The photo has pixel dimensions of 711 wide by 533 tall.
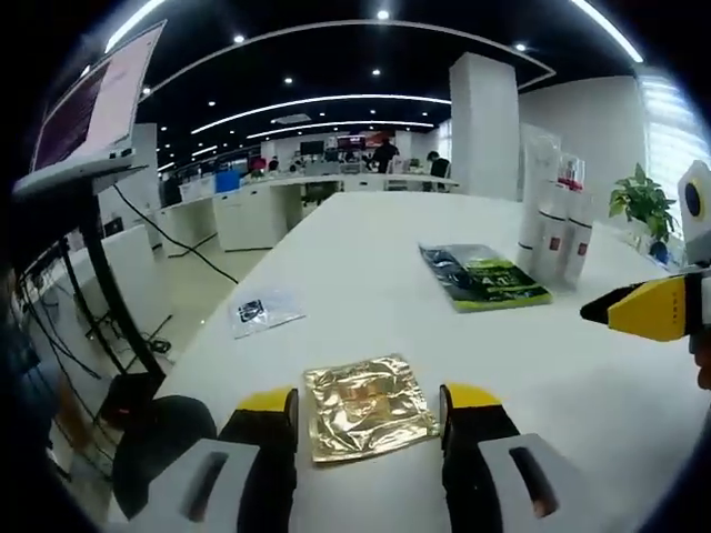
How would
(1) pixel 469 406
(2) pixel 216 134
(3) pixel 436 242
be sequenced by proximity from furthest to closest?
(2) pixel 216 134 → (3) pixel 436 242 → (1) pixel 469 406

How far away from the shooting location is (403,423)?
9.8 centimetres

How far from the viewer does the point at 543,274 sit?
219 mm

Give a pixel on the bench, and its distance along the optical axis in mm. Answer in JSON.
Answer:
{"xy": [368, 279], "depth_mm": 231}

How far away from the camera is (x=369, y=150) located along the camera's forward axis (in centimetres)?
434.7

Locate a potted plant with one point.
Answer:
(641, 201)

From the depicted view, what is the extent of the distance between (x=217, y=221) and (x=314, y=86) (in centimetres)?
306.0

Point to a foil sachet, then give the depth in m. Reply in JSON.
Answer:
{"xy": [368, 405], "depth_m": 0.109}

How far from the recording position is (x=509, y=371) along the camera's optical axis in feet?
0.393

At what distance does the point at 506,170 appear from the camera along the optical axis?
215.5 centimetres

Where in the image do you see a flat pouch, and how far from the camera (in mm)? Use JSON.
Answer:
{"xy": [482, 279], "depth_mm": 224}

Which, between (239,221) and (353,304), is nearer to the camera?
(353,304)

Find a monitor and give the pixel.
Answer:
(94, 106)

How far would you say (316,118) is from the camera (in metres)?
4.381

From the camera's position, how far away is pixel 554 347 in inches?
5.13

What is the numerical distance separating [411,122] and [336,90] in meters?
1.976

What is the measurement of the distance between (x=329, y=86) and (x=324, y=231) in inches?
174.98

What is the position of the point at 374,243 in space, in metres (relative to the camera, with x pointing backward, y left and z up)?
(-0.328, -0.013, 0.053)

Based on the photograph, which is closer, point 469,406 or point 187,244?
point 469,406

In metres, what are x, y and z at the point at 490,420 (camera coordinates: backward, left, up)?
(-0.068, -0.047, -0.052)

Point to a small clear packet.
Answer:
(264,311)

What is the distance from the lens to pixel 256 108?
344.4 centimetres

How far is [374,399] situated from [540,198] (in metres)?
0.265
